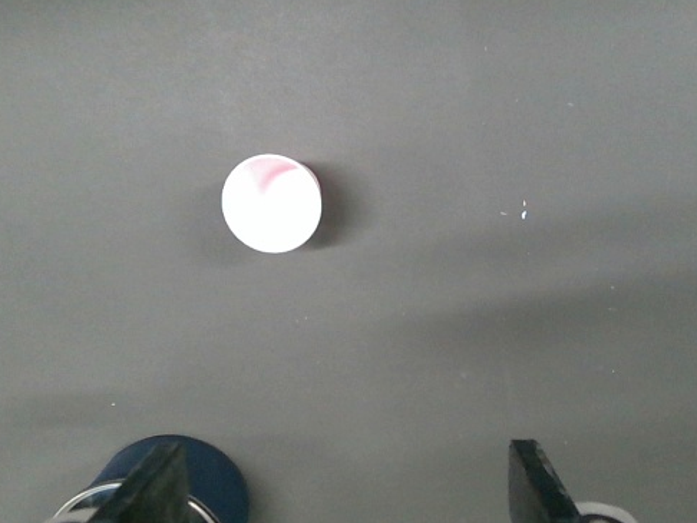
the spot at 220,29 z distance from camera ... 484 mm
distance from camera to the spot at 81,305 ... 554 mm
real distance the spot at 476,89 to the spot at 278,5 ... 183 mm
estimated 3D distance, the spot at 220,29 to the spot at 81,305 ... 293 mm
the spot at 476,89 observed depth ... 478 mm
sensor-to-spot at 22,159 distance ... 525 mm
